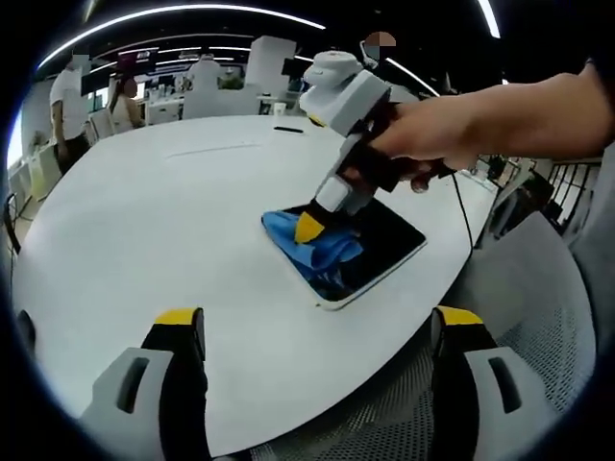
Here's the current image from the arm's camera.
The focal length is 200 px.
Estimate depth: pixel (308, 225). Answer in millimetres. 211 mm
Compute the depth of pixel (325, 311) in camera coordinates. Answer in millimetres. 197 mm
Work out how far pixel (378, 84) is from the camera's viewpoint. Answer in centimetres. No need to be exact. 13 cm
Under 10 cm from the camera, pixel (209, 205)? no
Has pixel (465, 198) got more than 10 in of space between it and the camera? yes
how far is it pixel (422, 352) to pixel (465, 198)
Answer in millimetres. 693 mm
